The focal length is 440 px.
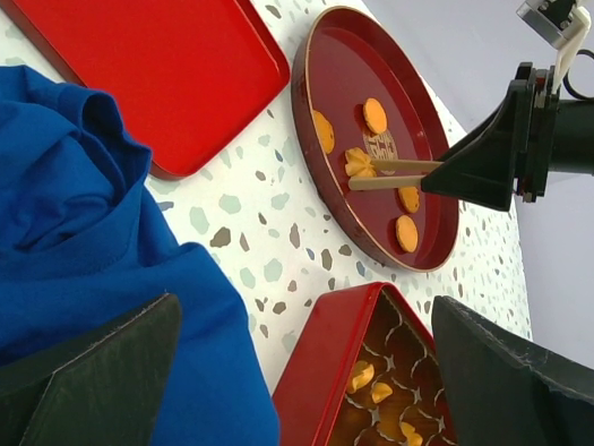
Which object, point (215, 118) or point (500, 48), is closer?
point (215, 118)

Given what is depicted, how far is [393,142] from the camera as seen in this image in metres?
0.53

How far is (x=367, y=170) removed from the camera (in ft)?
1.43

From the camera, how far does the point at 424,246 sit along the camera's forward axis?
20.23 inches

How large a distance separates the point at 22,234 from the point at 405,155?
0.45 metres

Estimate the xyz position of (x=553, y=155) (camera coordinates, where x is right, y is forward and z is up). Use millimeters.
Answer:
(195, 321, 51)

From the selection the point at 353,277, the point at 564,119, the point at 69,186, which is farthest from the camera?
the point at 353,277

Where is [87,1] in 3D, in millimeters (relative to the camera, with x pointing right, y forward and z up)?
(-125, 275, 132)

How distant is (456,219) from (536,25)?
0.958 feet

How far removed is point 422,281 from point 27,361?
1.491 feet

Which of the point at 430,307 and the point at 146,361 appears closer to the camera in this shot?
the point at 146,361

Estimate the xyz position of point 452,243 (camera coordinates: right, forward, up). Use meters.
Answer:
(0.188, 0.521, -0.025)

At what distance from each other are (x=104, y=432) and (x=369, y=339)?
251 mm

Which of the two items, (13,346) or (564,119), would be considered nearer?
(13,346)

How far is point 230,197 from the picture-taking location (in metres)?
0.32

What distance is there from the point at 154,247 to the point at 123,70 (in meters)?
0.13

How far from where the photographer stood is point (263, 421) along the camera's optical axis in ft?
0.60

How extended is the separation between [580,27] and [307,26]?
10.25 inches

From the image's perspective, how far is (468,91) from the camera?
2.394 ft

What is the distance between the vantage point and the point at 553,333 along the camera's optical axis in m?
0.77

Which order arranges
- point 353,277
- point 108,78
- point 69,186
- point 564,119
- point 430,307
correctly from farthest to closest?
point 430,307
point 353,277
point 564,119
point 108,78
point 69,186

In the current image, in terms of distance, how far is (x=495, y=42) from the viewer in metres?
0.64

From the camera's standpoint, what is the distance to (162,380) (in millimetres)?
133
